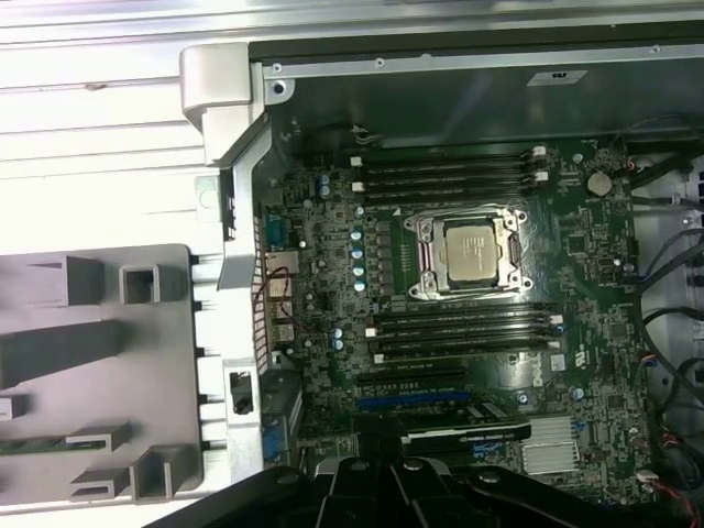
How much distance separates the camera from point (365, 294), in meters? -> 0.357 m.
How much distance separates the camera from point (270, 151), in meters? -> 0.229 m.
How much distance separates the camera from point (471, 483), in meters? -> 0.108 m.
How much distance separates the camera from point (653, 120), in meters? -> 0.329 m.
How much distance separates the camera from point (399, 119), in meters? -> 0.301 m.
